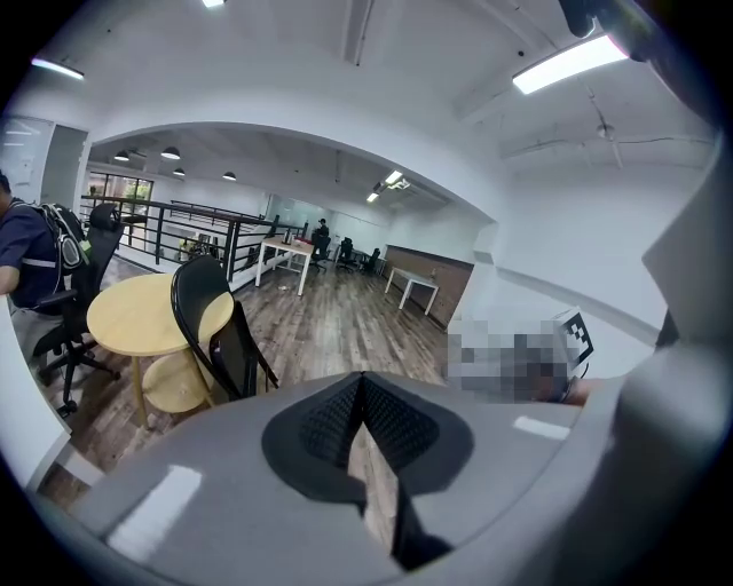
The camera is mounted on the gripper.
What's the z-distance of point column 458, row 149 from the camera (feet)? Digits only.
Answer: 5.9
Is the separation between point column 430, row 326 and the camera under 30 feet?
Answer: yes
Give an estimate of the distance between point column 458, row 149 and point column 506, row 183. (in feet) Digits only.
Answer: 3.4
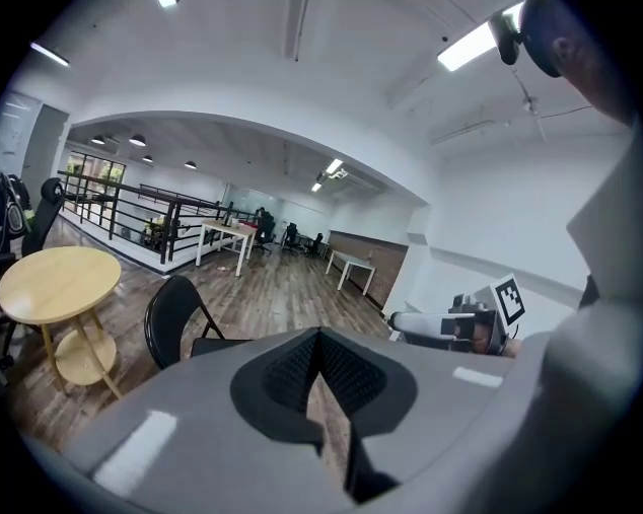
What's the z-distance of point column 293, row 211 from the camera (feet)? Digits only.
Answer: 19.1
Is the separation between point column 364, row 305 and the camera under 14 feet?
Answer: yes
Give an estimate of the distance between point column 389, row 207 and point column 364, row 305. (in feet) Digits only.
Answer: 8.0
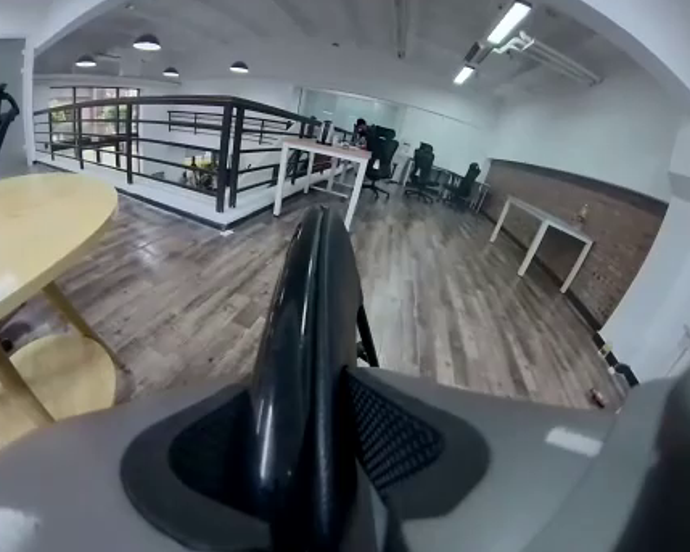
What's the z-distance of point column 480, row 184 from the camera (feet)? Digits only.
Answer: 16.8
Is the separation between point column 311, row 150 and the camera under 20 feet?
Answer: yes
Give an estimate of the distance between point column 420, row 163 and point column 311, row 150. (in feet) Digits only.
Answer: 10.7
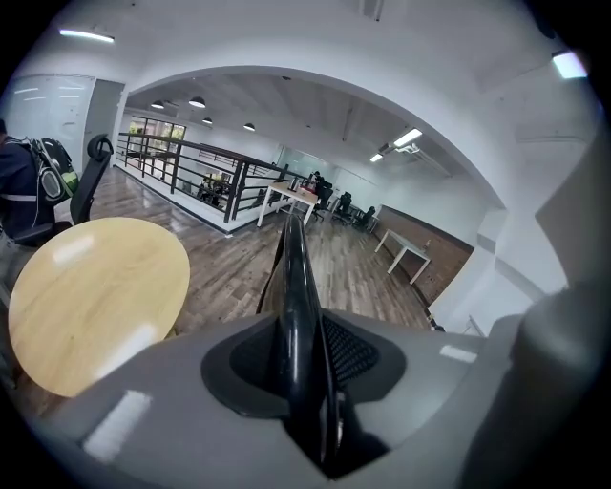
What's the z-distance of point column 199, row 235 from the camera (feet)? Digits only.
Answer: 5.0
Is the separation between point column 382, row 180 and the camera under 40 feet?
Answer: yes
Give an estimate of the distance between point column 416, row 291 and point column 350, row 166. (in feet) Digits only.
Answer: 16.2
